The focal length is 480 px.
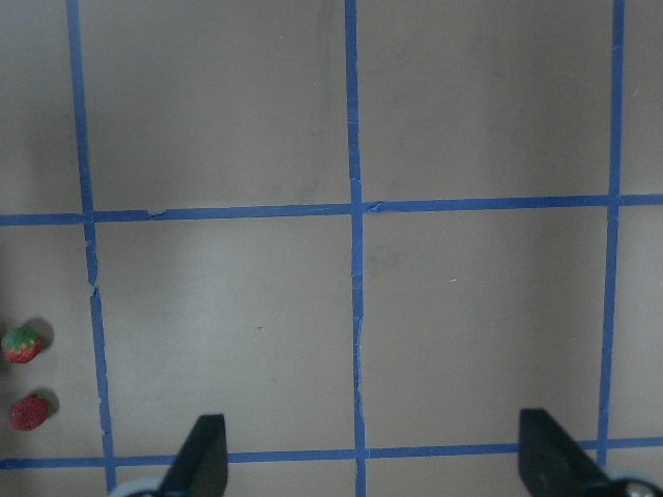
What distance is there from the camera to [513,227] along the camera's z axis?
442 mm

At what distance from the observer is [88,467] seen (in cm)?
46.7

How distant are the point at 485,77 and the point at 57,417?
0.509 m

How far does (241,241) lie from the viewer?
441mm

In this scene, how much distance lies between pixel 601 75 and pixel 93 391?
1.802 ft

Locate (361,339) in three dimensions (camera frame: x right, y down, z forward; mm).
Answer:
(26, 84, 454)

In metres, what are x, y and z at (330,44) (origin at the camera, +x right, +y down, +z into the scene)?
(-0.002, -0.180, 0.420)

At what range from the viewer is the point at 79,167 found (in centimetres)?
43.1

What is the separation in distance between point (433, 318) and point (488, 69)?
0.750ft

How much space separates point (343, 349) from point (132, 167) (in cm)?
25.5

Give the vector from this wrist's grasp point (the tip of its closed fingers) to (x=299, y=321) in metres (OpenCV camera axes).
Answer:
(-0.043, 0.009, 0.290)

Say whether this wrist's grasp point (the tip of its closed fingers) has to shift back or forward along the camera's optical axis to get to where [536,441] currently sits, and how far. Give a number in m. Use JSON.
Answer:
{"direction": "back", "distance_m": 0.027}

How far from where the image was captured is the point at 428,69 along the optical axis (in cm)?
42.3

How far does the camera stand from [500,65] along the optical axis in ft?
1.389

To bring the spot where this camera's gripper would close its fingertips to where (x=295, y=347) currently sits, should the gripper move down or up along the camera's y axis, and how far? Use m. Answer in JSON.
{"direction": "down", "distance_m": 0.034}

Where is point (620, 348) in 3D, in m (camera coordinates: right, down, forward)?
(0.273, 0.094, 0.457)

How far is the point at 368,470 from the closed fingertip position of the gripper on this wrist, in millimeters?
348

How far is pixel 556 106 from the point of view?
42.8 centimetres

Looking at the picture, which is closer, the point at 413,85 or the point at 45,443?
the point at 413,85

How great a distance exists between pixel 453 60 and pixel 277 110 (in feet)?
0.528

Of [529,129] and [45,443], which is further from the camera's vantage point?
[45,443]

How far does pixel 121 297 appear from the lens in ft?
1.463

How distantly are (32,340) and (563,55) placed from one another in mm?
540

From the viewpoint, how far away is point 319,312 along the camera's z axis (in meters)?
0.450

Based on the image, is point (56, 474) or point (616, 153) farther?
point (56, 474)
